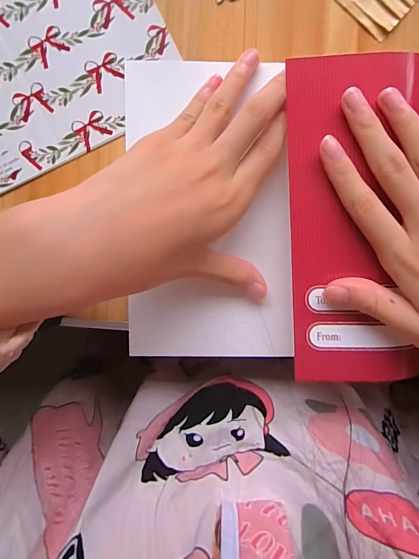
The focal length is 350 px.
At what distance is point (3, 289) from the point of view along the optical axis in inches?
5.24

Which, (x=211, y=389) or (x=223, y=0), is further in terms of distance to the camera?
(x=211, y=389)

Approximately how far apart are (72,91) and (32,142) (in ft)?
0.12

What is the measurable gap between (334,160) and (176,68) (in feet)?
0.34

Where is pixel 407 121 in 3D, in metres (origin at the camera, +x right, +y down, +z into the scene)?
(0.099, -0.079, 0.153)

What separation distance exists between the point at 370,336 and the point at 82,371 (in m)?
0.24

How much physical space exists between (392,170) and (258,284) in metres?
0.09

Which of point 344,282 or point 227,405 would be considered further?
point 227,405

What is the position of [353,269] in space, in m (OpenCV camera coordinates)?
(0.076, -0.007, 0.178)

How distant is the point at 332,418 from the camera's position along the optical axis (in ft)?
0.75

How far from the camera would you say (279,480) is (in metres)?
0.18

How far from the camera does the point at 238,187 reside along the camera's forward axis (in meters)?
0.17

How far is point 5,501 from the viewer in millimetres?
218

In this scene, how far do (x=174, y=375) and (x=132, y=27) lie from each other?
238 mm

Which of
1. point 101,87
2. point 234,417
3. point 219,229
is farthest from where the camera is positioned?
point 234,417

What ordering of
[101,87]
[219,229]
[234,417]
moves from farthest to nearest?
1. [234,417]
2. [101,87]
3. [219,229]

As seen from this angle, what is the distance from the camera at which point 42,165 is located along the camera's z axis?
200 mm

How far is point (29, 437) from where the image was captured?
0.829 ft

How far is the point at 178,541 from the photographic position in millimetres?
166

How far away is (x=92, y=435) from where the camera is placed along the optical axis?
28.9 cm

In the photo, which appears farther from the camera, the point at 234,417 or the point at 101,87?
the point at 234,417

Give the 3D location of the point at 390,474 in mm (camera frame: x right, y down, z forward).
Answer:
(98, 101, 199)
